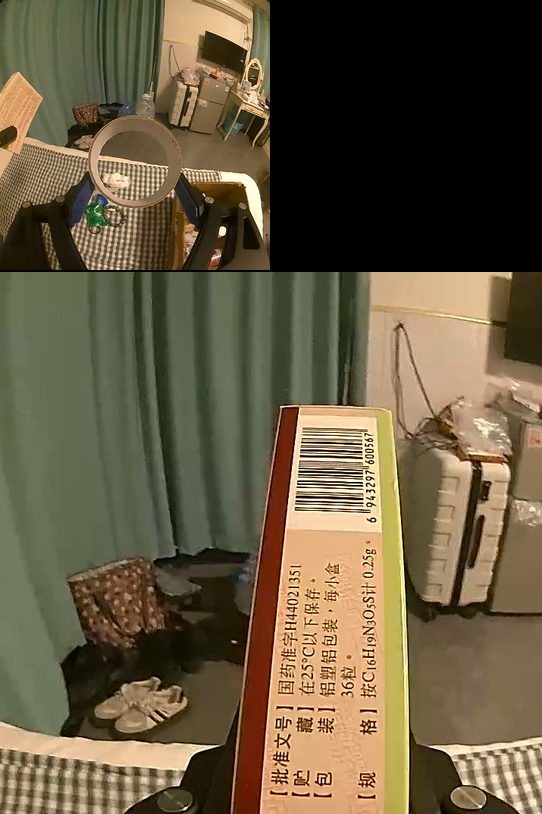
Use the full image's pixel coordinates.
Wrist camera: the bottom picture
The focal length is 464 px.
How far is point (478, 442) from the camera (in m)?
1.477
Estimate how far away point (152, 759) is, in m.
0.486
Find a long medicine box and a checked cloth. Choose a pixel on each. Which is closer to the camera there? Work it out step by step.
Long medicine box: at (328, 605), depth ~ 8.7 cm
Checked cloth: at (32, 803), depth ~ 41.0 cm
Depths: 8.7 < 41.0
Closer: long medicine box
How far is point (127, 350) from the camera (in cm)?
149.9
